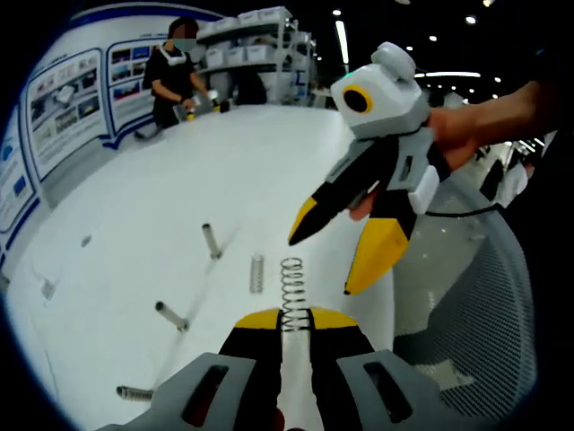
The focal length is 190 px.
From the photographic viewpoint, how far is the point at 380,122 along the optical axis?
0.425ft

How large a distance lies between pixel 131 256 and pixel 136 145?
875 mm

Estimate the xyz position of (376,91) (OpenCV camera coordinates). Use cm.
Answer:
(6.4, -9.6, 10.8)

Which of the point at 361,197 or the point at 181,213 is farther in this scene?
the point at 181,213

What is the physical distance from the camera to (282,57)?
1.516 metres

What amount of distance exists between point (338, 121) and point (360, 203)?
3.322 ft

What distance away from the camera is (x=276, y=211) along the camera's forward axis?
1.110 ft

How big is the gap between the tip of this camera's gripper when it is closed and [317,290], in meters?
0.118

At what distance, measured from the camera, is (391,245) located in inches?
3.69

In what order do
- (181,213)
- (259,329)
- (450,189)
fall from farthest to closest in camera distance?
1. (181,213)
2. (450,189)
3. (259,329)

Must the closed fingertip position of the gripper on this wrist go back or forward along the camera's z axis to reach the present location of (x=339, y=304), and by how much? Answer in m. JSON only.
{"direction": "forward", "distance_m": 0.094}

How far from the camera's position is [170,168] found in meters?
0.478

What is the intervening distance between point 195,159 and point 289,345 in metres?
0.552

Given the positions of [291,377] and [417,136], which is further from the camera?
[291,377]

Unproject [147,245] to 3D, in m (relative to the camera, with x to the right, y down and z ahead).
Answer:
(-0.244, 0.044, 0.258)

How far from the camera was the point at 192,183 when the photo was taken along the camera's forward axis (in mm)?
406

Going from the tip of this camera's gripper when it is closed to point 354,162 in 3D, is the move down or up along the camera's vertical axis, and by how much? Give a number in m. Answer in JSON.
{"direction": "up", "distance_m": 0.112}

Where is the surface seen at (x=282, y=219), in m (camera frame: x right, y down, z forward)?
(-0.012, -0.001, 0.323)

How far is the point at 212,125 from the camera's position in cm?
87.6

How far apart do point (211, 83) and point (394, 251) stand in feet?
11.025

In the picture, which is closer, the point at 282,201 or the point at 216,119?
the point at 282,201

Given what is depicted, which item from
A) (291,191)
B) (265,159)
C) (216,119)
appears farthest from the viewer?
(216,119)

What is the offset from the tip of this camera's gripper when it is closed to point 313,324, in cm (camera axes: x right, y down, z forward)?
(0.9, -0.5, -2.9)

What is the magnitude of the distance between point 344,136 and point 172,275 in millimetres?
799

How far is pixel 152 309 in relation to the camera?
18.0cm

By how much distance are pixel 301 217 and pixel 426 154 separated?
0.116m

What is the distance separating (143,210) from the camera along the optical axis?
12.85 inches
